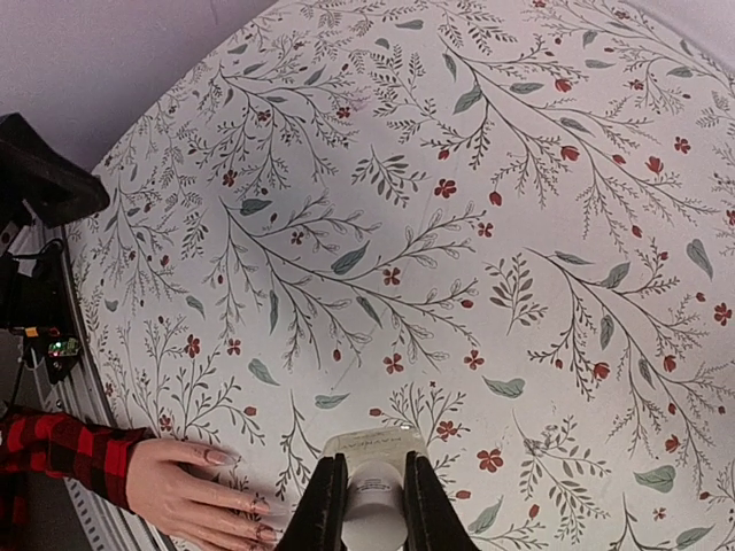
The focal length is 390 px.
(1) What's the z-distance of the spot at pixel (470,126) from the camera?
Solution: 0.300 meters
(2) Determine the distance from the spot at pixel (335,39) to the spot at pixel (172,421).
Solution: 0.421 meters
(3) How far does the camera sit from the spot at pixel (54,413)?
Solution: 0.297 meters
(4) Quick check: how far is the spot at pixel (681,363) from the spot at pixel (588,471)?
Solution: 0.098 meters
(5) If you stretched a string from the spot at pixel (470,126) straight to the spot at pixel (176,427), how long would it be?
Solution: 0.359 meters
